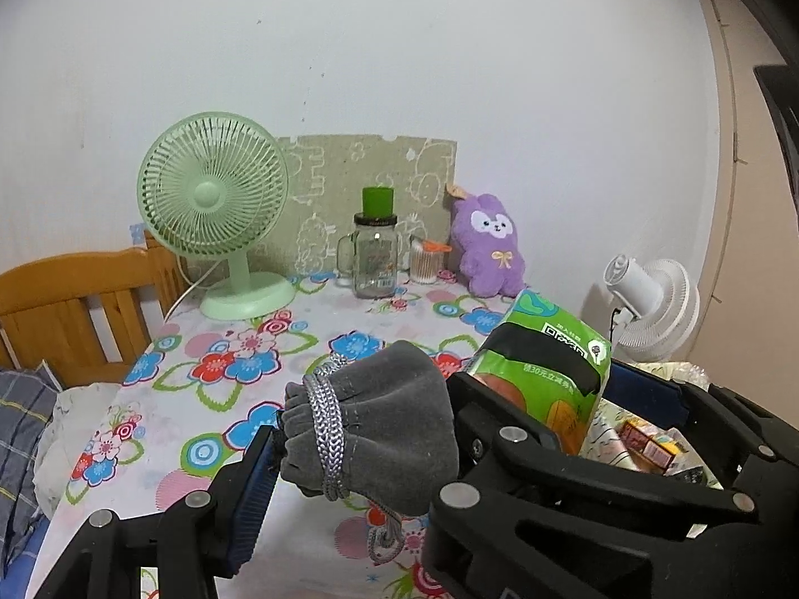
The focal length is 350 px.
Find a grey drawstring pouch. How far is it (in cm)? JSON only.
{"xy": [391, 452], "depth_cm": 9.2}
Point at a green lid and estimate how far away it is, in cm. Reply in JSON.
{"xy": [375, 196], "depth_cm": 51.5}
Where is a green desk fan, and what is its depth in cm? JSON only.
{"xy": [213, 176], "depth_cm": 37.6}
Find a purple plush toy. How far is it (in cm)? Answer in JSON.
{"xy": [484, 232], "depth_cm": 58.8}
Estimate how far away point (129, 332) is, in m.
0.678
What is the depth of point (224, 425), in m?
0.336
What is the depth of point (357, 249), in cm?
55.4
